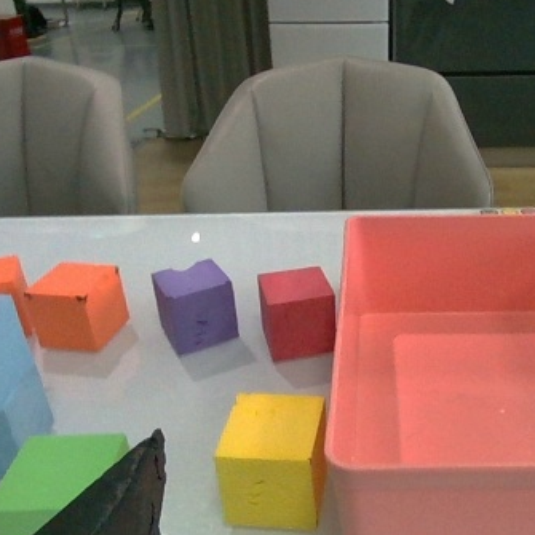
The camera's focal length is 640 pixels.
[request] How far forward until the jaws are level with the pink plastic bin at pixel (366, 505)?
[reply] ~15.8 cm
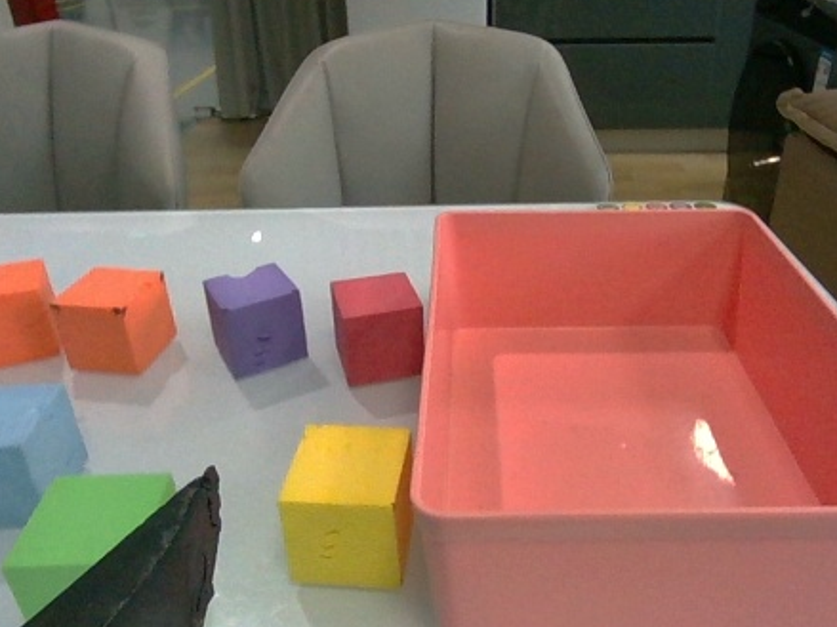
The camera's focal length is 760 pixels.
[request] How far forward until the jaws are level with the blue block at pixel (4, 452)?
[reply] ~24.7 cm
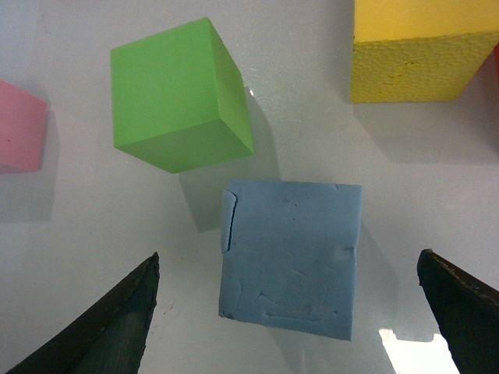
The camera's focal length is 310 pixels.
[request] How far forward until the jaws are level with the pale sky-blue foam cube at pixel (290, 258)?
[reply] ~1.9 cm
